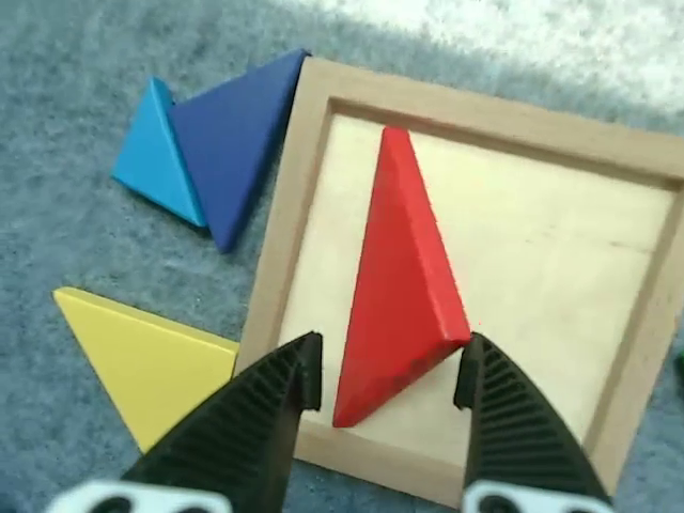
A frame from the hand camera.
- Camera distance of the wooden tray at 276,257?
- Maybe 15.4 centimetres.
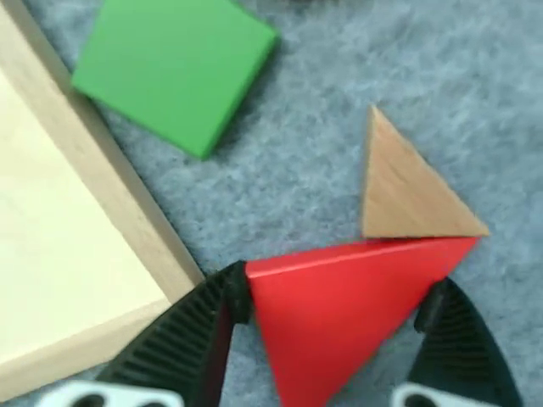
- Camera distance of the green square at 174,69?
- Maybe 8.8 centimetres.
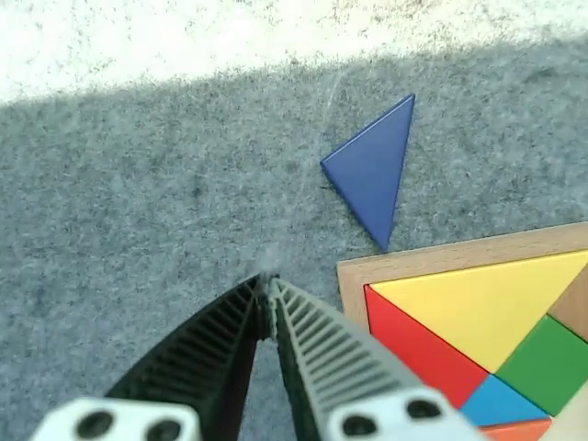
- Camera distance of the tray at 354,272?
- Maybe 18.2 centimetres.
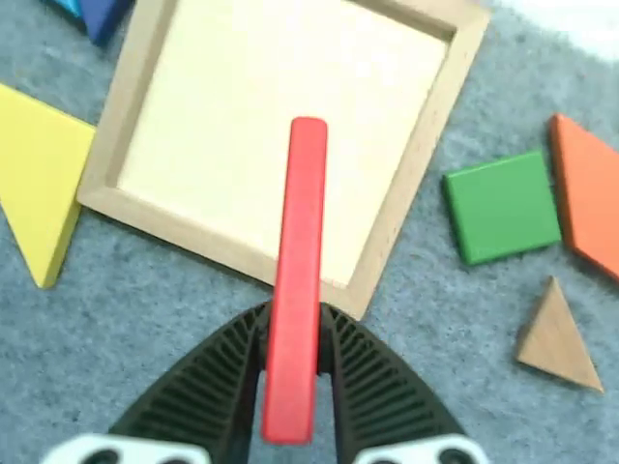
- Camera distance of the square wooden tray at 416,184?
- Maybe 16.7 centimetres.
